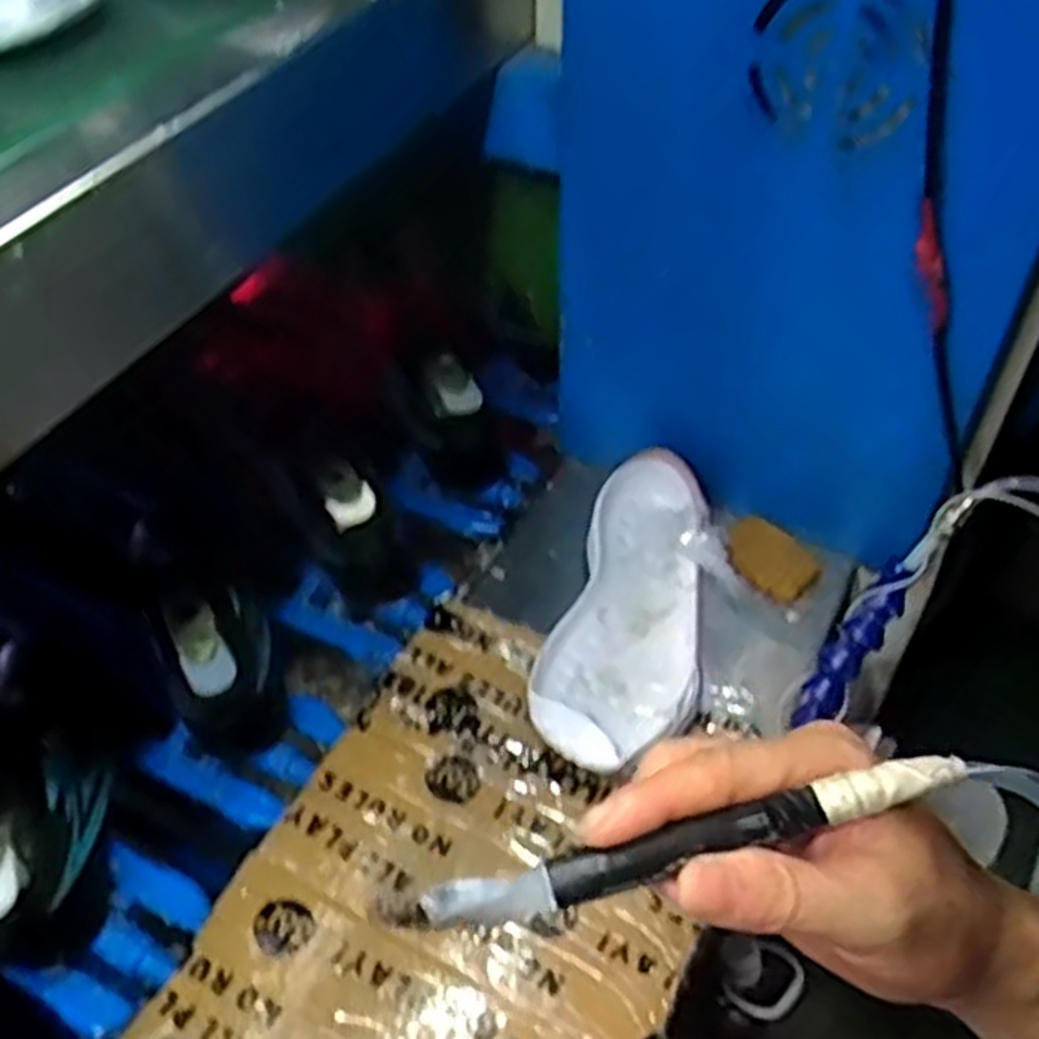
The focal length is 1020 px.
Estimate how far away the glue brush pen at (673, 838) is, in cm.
29.7
